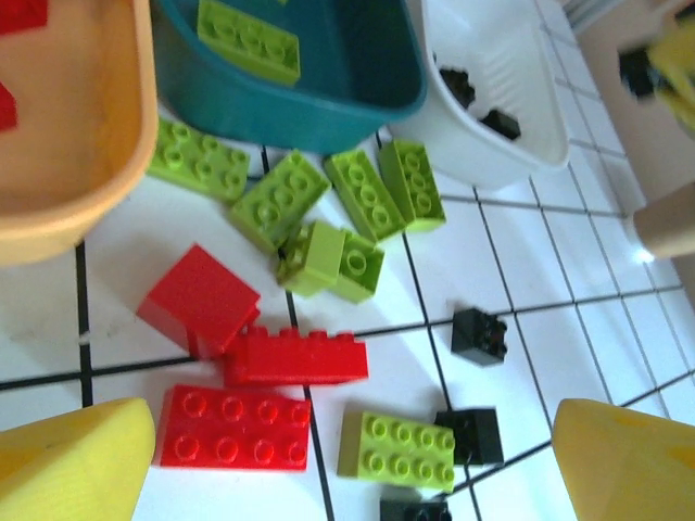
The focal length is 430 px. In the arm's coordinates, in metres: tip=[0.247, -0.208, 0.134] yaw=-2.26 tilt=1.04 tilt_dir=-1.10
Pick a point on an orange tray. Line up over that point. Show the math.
Orange tray: at (78, 75)
Spot straight below the gripper: (203, 440)
Gap right in the picture: about -0.083 m
Gap up in the picture: about 0.166 m
Picture right, in the arm's axes = (cos(yaw), sin(yaw)) = (cos(-2.26), sin(-2.26)) = (-0.636, -0.772)
Picture up, in the arm's axes = (-sin(yaw), cos(yaw)) = (0.772, -0.636)
Move = gap right * picture right + gap up * picture up = -0.083 * (-0.636, -0.772) + 0.166 * (0.772, -0.636) = (0.181, -0.041) m
New position = tip + move = (0.247, -0.208) + (0.181, -0.041) = (0.428, -0.249) m
Length of the move = sqrt(0.181^2 + (-0.041)^2) = 0.186 m
Lined up already (within 0.02 m)? 0.186 >= 0.02, so no
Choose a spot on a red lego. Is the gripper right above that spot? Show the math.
Red lego: at (199, 306)
Spot straight below the gripper: (203, 440)
Gap right in the picture: about -0.013 m
Gap up in the picture: about 0.052 m
Picture right, in the arm's axes = (cos(yaw), sin(yaw)) = (cos(-2.26), sin(-2.26)) = (-0.636, -0.772)
Picture up, in the arm's axes = (-sin(yaw), cos(yaw)) = (0.772, -0.636)
Move = gap right * picture right + gap up * picture up = -0.013 * (-0.636, -0.772) + 0.052 * (0.772, -0.636) = (0.048, -0.023) m
New position = tip + move = (0.247, -0.208) + (0.048, -0.023) = (0.295, -0.231) m
Length of the move = sqrt(0.048^2 + (-0.023)^2) = 0.053 m
Lined up (within 0.02 m)? 0.053 >= 0.02, so no
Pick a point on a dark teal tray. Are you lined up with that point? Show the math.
Dark teal tray: at (363, 81)
Spot straight below the gripper: (203, 440)
Gap right in the picture: about 0.079 m
Gap up in the picture: about 0.245 m
Picture right, in the arm's axes = (cos(yaw), sin(yaw)) = (cos(-2.26), sin(-2.26)) = (-0.636, -0.772)
Picture up, in the arm's axes = (-sin(yaw), cos(yaw)) = (0.772, -0.636)
Move = gap right * picture right + gap up * picture up = 0.079 * (-0.636, -0.772) + 0.245 * (0.772, -0.636) = (0.139, -0.217) m
New position = tip + move = (0.247, -0.208) + (0.139, -0.217) = (0.386, -0.425) m
Length of the move = sqrt(0.139^2 + (-0.217)^2) = 0.258 m
Lined up (within 0.02 m)? 0.258 >= 0.02, so no
